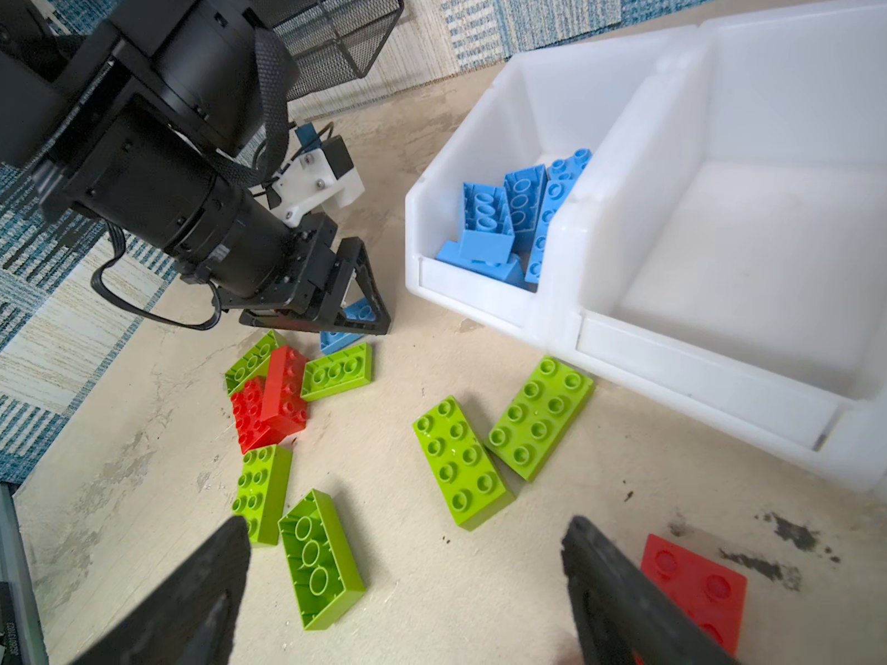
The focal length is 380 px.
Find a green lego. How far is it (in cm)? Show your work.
Position in the image: (478, 495)
Edges: (435, 478), (484, 448)
Apparent size = sqrt((484 - 435)^2 + (478 - 448)^2) = 57 px
Physical size: about 3.1 cm
Depth = focal length * physical size / apparent size = 380 * 3.1 / 57 = 20.7 cm
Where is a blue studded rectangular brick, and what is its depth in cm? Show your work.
Position in the image: (485, 243)
Edges: (464, 222), (512, 225)
Apparent size = sqrt((512 - 464)^2 + (225 - 222)^2) = 48 px
Physical size: about 3.2 cm
Depth = focal length * physical size / apparent size = 380 * 3.2 / 48 = 25.3 cm
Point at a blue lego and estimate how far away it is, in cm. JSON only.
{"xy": [508, 273], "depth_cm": 24.1}
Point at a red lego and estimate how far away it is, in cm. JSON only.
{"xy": [282, 403], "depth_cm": 29.3}
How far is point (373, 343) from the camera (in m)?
0.317
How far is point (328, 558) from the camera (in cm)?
22.3
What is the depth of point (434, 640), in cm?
19.0
